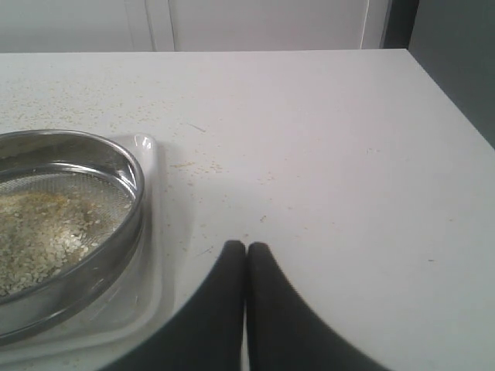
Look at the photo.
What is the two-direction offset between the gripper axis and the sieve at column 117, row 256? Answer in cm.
9.6 centimeters to the left, then 9.2 centimeters down
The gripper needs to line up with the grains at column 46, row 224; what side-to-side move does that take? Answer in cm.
17.1 centimeters to the left
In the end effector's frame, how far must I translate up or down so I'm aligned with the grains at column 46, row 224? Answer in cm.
9.1 centimeters down
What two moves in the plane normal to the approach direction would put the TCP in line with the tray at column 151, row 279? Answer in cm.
7.4 centimeters to the left, then 11.9 centimeters down
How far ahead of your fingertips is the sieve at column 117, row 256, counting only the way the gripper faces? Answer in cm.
around 15.0 centimeters
